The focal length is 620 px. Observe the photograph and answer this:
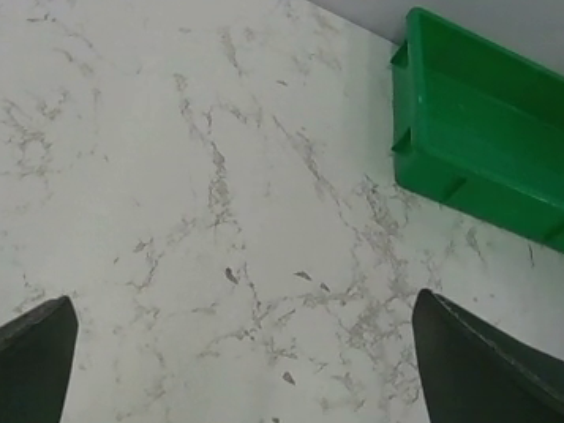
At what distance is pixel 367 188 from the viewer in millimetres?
593

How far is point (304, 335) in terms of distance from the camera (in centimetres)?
46.3

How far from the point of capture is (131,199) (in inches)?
18.54

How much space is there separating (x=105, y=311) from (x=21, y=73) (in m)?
0.223

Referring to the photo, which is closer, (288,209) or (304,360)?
(304,360)

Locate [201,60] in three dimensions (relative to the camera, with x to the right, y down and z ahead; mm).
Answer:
(-79, -146, 604)

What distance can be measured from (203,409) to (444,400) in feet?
0.970

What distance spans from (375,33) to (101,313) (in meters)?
0.518

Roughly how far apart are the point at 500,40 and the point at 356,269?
0.398 metres

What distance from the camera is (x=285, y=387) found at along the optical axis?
0.430m

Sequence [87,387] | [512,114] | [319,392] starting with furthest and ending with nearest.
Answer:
[512,114]
[319,392]
[87,387]

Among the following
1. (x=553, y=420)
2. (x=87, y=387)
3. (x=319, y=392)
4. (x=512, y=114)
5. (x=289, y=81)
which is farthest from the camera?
(x=512, y=114)

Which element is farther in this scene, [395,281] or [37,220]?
[395,281]

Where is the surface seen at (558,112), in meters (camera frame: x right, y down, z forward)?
(0.345, -0.123, 0.796)

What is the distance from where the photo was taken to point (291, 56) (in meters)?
0.670

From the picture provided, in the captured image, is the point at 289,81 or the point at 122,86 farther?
the point at 289,81

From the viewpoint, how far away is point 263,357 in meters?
0.437

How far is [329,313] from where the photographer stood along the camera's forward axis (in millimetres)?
485

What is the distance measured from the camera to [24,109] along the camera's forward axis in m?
0.477

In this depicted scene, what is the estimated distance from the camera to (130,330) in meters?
0.407

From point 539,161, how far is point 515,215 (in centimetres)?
16.1

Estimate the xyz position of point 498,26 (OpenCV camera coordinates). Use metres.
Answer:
(0.253, -0.218, 0.747)

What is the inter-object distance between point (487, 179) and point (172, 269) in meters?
0.304
